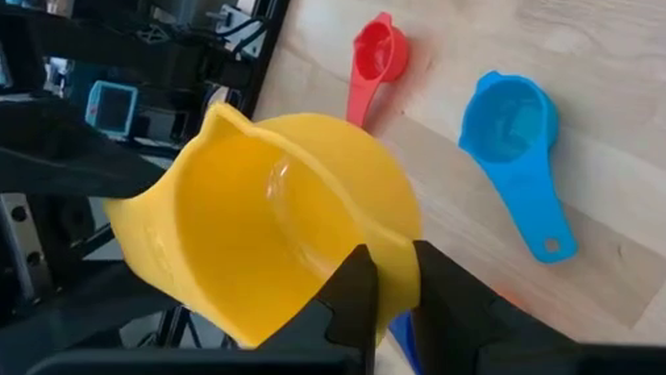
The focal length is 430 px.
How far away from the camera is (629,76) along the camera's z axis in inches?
10.41

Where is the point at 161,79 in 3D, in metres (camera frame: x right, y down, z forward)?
(-0.226, -0.142, 0.565)

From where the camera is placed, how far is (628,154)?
261 mm

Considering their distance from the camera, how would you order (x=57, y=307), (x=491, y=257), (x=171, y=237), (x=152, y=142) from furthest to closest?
(x=152, y=142)
(x=491, y=257)
(x=57, y=307)
(x=171, y=237)

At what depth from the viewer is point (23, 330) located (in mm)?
159

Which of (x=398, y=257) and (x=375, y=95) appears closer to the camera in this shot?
(x=398, y=257)

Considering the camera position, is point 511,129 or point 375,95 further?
point 375,95

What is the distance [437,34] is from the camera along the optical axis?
0.393 meters

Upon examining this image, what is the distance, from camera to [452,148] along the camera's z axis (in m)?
0.368

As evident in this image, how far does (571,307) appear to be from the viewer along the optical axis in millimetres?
279

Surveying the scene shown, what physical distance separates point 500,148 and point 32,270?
293mm

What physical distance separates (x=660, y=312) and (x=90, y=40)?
0.591 m

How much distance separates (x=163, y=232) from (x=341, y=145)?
66mm

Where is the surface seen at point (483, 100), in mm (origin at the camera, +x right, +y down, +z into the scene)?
(115, -66, 320)

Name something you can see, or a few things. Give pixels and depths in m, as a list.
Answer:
- handle (384, 258): 0.091 m
- small light blue cup (513, 126): 0.317 m
- red cup (375, 54): 0.437 m

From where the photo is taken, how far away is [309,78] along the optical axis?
556 mm

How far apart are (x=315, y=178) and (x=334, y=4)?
0.449m

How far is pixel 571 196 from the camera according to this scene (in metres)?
0.286
